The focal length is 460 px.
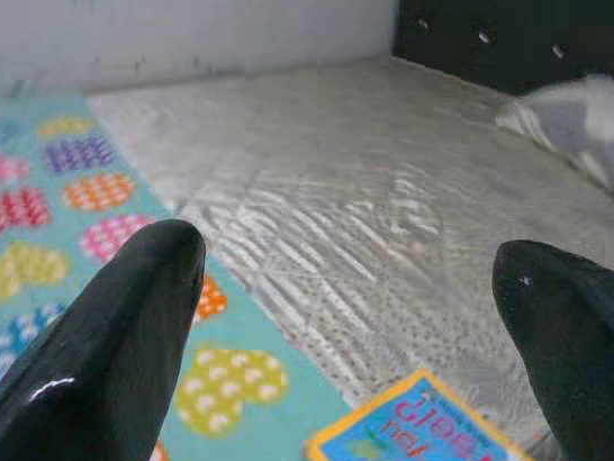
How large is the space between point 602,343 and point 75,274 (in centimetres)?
70.4

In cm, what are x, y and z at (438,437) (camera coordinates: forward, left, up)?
(47.9, -13.7, -21.7)

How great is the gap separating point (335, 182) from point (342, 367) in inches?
17.64

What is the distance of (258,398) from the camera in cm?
51.5

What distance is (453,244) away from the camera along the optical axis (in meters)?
0.778

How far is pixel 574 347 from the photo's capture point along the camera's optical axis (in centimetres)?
7.3

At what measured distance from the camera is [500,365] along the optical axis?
573 mm

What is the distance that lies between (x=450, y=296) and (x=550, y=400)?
61.7 centimetres

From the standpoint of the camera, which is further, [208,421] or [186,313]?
[208,421]

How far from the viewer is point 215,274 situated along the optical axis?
680 millimetres

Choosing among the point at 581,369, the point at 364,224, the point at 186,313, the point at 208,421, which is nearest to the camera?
the point at 581,369

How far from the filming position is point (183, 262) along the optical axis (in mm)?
91

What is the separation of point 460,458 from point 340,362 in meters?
0.167

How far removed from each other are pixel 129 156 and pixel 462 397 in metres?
0.772

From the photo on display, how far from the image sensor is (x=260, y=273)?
689mm

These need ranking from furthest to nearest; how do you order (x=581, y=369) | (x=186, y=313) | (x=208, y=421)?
(x=208, y=421)
(x=186, y=313)
(x=581, y=369)

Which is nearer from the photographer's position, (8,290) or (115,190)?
(8,290)

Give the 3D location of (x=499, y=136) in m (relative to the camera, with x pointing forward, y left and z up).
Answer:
(1.187, -0.507, 0.246)

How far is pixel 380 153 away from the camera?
3.447ft

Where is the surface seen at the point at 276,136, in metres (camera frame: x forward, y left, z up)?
(1.082, 0.071, 0.221)

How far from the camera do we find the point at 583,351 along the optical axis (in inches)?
2.80

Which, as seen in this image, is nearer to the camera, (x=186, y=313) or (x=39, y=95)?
(x=186, y=313)

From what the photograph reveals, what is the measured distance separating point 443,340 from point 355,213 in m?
0.308
